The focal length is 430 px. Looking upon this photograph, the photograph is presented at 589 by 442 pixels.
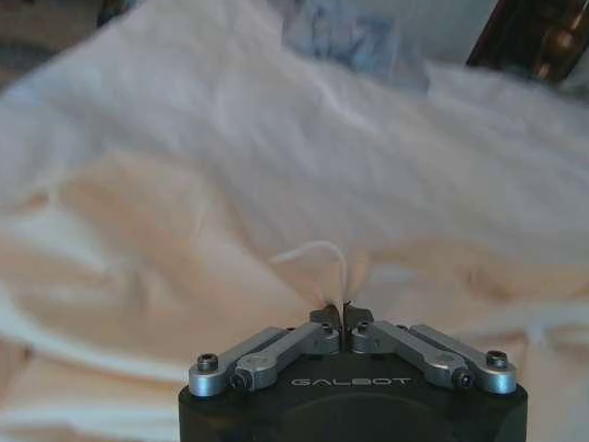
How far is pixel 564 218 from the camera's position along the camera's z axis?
27.01 inches

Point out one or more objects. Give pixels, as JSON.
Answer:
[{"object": "cream fabric", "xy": [292, 279]}]

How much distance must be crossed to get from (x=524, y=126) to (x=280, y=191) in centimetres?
96.9

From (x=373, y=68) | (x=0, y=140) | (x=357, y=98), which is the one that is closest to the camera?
(x=0, y=140)

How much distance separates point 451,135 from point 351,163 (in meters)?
0.345

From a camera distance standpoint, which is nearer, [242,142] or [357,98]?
[242,142]

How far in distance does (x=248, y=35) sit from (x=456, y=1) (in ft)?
9.902

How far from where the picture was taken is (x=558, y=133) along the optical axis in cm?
110.4

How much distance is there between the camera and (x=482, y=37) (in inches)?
134.31

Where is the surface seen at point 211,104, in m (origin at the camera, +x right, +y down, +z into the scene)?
(-0.110, -0.155, 0.584)

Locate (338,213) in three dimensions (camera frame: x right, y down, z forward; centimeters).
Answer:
(4.9, -0.8, 47.2)

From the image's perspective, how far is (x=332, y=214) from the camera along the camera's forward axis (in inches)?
18.42

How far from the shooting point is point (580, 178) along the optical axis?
0.883 metres

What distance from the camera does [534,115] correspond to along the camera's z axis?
121.5 cm

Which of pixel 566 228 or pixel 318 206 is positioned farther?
pixel 566 228

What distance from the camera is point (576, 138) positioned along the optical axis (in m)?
1.052

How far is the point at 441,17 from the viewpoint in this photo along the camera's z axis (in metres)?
3.366

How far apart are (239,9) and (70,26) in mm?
1736
